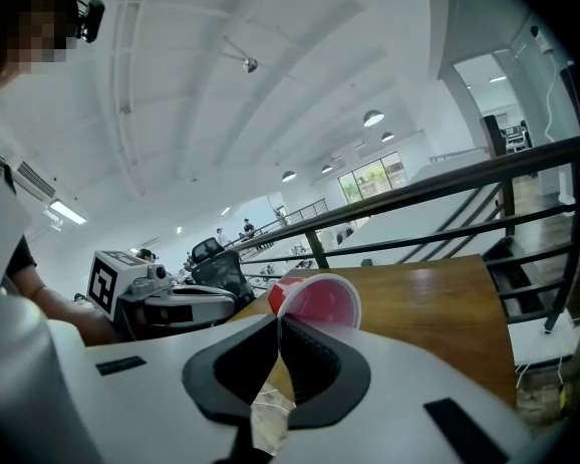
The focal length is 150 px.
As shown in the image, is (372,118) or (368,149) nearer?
(372,118)

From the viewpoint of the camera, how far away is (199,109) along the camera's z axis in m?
2.29

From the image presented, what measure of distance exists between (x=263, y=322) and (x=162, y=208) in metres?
5.34

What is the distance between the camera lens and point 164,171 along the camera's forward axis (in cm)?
326.5

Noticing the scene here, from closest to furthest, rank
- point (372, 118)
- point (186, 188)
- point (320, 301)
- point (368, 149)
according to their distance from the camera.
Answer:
point (320, 301) < point (372, 118) < point (186, 188) < point (368, 149)

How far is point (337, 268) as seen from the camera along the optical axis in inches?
31.36

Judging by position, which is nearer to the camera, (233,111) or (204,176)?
(233,111)

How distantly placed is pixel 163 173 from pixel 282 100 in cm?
367.9

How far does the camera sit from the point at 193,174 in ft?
13.48

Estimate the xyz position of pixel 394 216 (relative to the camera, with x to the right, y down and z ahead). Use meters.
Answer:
(1.395, -0.218, 1.824)

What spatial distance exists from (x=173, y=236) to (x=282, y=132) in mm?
4634

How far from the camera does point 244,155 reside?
449.8 cm

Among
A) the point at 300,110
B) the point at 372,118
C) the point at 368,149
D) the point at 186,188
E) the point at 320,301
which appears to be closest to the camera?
the point at 320,301

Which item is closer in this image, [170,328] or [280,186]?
[170,328]

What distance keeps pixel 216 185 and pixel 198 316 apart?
5.21 m

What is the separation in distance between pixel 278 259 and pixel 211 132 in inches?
142.56

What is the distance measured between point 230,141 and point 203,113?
122.2 centimetres

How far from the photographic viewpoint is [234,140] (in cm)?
367.9

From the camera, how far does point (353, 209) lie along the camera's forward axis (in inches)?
27.87

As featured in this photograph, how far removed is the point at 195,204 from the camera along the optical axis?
13.911 ft

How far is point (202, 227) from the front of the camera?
4.42 m

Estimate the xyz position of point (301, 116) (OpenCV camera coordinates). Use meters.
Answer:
(0.365, -3.211, 3.669)

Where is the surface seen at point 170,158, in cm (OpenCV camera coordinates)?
(-300.1, -193.7, 300.0)
